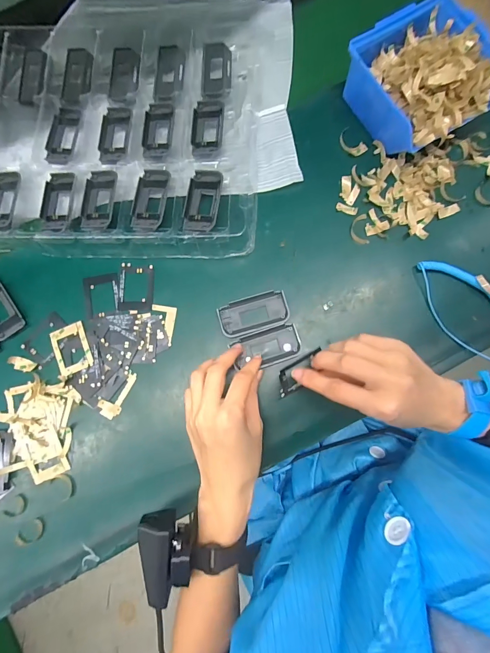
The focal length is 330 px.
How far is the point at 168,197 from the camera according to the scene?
1.228ft

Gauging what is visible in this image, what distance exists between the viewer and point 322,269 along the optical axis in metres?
0.38

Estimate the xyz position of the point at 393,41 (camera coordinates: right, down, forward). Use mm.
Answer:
(166, -319, 373)

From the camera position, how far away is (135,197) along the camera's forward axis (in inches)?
15.04

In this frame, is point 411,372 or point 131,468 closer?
point 411,372

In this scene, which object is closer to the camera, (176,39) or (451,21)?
(451,21)

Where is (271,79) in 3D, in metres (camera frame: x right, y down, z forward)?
(0.034, -0.318, 0.428)

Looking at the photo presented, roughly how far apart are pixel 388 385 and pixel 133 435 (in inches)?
10.31

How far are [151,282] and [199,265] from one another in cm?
5.9

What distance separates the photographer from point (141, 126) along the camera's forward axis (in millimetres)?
404

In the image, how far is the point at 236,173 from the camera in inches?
15.29

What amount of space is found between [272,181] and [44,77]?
0.33 metres

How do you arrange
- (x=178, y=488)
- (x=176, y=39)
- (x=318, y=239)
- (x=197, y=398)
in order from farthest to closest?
(x=176, y=39), (x=318, y=239), (x=178, y=488), (x=197, y=398)

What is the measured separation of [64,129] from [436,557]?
1.836 ft

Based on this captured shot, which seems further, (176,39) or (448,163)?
(176,39)

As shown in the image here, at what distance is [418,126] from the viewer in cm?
36.1

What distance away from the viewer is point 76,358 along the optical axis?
37.1 centimetres

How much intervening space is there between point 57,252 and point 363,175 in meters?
0.37

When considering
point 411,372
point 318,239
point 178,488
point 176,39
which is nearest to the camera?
point 411,372

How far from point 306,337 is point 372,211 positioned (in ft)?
0.54

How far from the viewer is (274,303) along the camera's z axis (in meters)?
0.37

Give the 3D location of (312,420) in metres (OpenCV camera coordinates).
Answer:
(0.072, 0.101, 0.356)

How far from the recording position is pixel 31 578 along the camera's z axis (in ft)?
1.11
